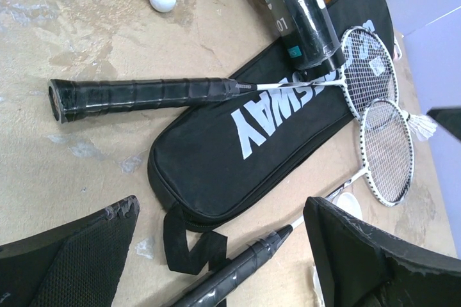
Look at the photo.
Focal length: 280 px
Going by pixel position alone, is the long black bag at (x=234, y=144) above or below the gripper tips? above
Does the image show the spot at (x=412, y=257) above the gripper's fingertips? no
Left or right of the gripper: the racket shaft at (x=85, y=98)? left
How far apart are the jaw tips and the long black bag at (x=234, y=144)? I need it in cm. 14.7
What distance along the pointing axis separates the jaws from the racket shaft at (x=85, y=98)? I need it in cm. 7.4
